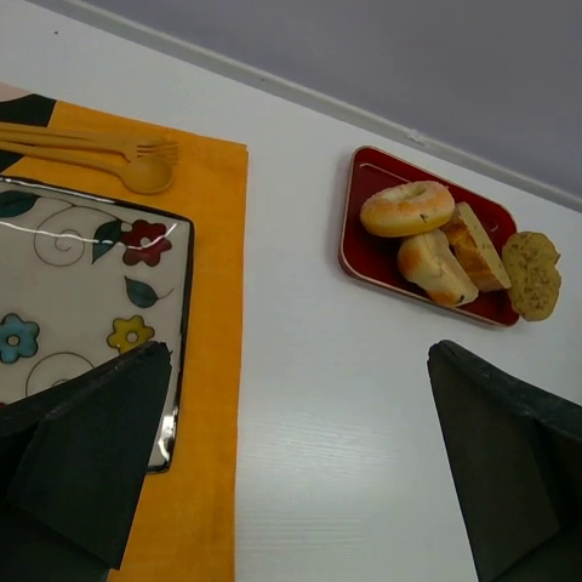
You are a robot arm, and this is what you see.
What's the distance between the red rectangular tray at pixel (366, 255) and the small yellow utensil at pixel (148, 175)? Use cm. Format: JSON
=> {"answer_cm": 22.3}
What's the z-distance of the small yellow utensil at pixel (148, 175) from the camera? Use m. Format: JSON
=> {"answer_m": 0.417}
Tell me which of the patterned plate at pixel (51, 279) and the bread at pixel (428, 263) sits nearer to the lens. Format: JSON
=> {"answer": "patterned plate"}
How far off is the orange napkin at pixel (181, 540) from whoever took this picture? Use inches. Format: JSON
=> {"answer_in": 13.4}
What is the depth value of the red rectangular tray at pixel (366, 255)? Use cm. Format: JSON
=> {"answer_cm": 49.1}
